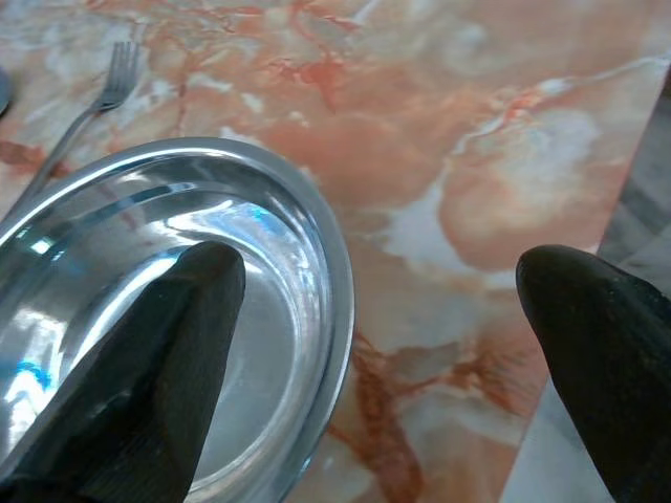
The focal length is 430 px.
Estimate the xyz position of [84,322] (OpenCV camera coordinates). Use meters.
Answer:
(-0.102, 0.031, 0.172)

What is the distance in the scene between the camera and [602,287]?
0.237 ft

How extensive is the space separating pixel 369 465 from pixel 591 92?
0.18 m

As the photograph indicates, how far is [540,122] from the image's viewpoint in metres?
0.18

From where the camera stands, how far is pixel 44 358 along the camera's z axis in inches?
6.44

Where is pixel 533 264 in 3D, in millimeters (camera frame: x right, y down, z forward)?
(46, 4, 95)

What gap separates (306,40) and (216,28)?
0.07 m

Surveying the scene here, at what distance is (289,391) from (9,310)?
0.11m

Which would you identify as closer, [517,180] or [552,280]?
[552,280]

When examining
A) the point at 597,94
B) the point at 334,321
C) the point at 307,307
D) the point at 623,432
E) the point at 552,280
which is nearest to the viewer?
the point at 623,432

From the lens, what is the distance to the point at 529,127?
18.5 cm

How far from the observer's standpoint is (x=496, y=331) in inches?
5.73

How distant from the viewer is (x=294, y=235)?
15.3 cm

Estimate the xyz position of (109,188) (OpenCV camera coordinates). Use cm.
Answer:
(-8.8, -2.3, 16.5)

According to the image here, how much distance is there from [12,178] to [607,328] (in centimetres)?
29.9

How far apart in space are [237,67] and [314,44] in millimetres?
48

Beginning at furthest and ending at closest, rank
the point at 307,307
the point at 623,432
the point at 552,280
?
the point at 307,307 > the point at 552,280 > the point at 623,432

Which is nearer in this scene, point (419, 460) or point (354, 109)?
point (419, 460)

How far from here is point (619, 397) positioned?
0.07 metres

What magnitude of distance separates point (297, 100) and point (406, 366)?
0.15 m

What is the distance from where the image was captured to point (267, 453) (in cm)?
14.0

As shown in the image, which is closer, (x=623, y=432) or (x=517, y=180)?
(x=623, y=432)

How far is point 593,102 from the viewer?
0.604 ft
